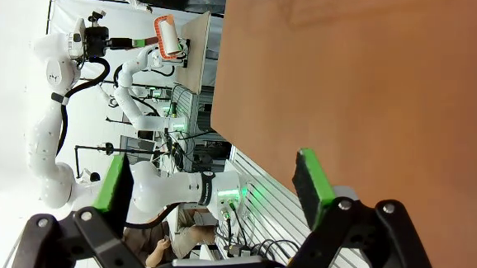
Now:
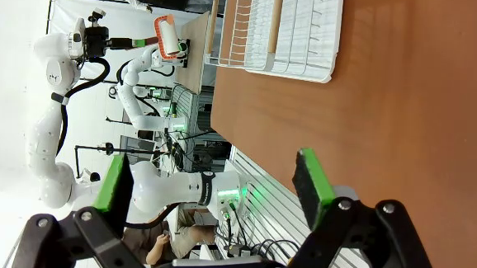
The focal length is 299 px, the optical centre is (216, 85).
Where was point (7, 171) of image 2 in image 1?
[7, 171]
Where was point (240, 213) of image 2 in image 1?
[240, 213]
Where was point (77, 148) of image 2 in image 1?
[77, 148]
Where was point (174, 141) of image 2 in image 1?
[174, 141]
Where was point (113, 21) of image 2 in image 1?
[113, 21]
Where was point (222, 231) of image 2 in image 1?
[222, 231]
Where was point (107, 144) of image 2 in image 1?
[107, 144]
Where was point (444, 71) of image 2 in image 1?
[444, 70]
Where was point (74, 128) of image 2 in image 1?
[74, 128]
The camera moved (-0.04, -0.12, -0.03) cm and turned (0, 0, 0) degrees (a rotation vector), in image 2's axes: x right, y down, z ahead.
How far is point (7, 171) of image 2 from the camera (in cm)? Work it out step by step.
Match in image 1: (7, 171)
Lens distortion: too large to triangulate
Depth: about 334.2 cm
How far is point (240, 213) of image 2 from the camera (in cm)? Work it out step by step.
Match in image 1: (240, 213)
Lens distortion: too large to triangulate
Depth: about 101.8 cm
